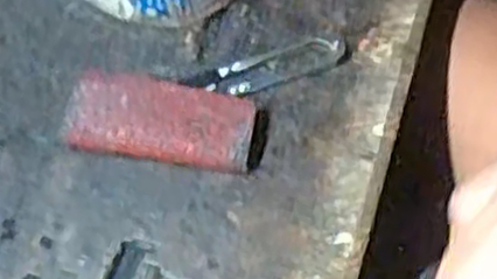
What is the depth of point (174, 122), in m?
0.415
